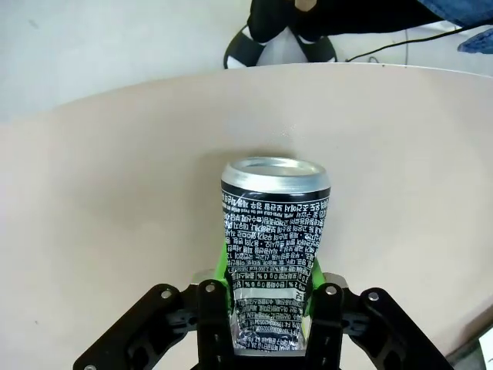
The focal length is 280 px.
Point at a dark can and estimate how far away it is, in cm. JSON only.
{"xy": [274, 196], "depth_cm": 10.5}
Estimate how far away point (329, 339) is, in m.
0.080
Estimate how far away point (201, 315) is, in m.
0.094
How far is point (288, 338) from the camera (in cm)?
12.0
